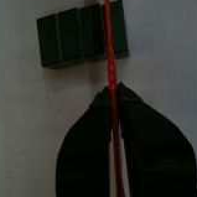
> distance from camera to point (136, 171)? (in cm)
10.8
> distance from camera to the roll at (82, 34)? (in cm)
17.6
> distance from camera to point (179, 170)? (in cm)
7.2
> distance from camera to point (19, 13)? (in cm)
22.3
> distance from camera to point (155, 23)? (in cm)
19.7
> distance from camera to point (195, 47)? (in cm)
19.1
